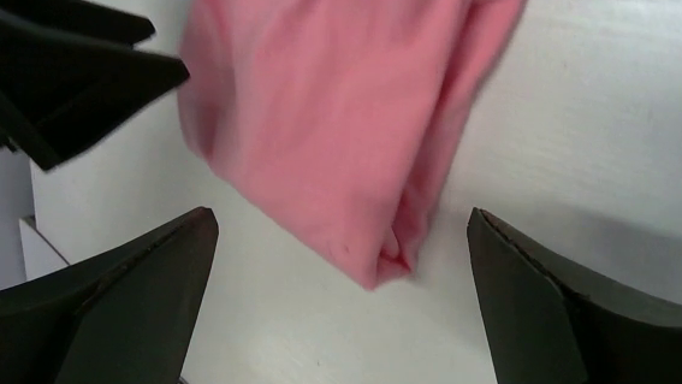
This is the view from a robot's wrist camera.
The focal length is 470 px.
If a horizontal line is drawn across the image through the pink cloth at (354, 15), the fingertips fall below it.
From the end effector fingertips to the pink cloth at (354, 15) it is 11.8 cm.
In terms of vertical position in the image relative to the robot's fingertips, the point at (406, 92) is further up.
